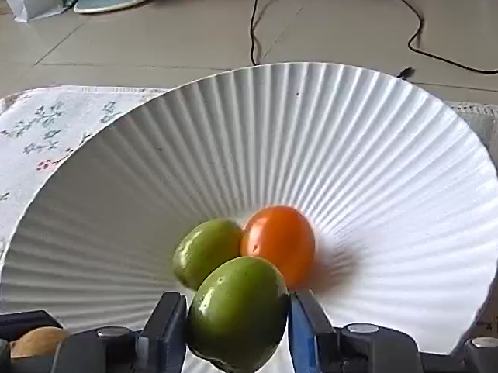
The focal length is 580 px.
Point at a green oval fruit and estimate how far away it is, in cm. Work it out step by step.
Position in the image: (238, 315)
Edges: (214, 365), (266, 260)
Apparent span = √((266 - 214)² + (365 - 260)²) = 117 px
Physical span ≈ 3.0 cm
Depth = focal length × physical span / apparent span = 580 × 3.0 / 117 = 14.9 cm
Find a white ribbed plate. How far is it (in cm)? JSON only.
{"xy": [393, 181], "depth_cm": 24.0}
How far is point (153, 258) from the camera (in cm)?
26.0
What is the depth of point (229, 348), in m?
0.138
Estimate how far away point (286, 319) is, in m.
0.145
